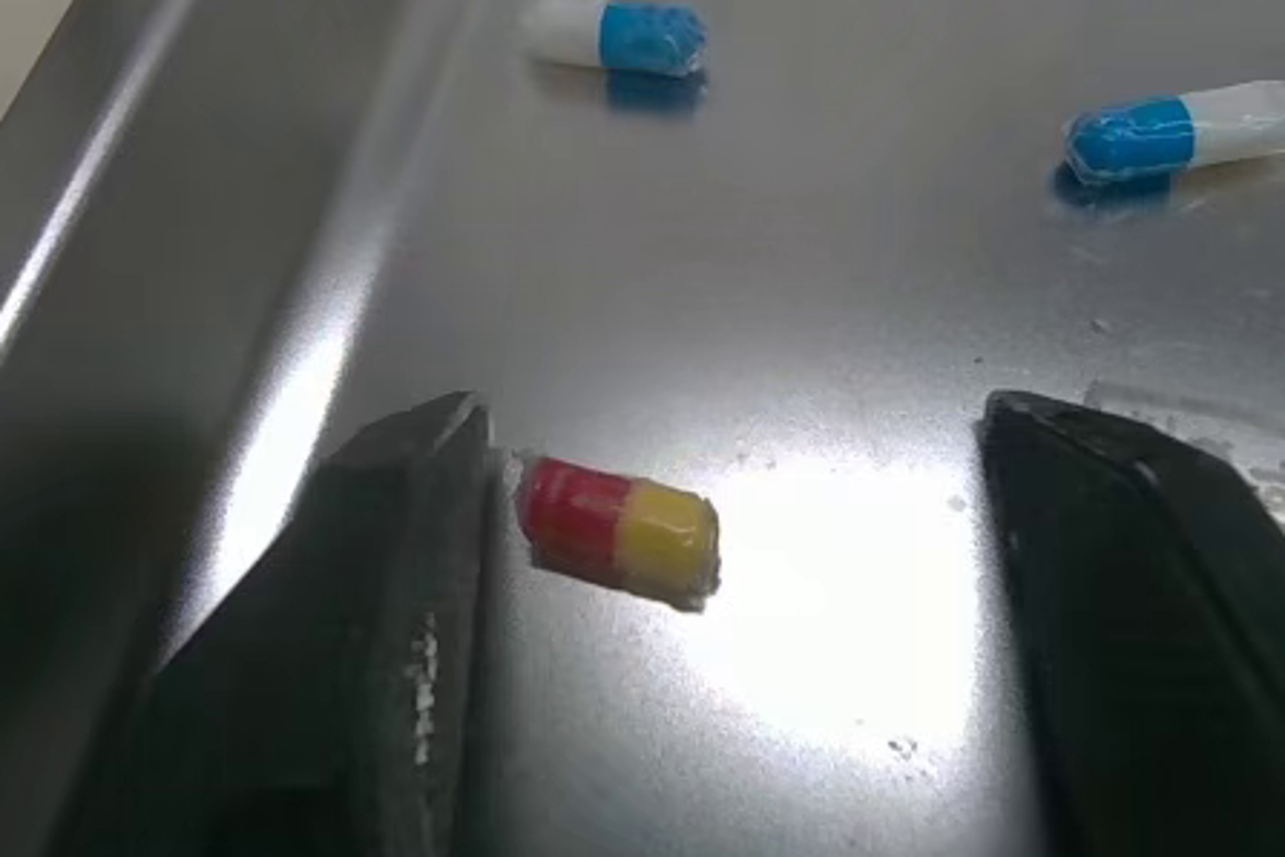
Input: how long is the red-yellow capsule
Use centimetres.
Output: 1.9 cm.
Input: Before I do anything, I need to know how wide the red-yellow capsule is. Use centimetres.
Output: 1.0 cm.
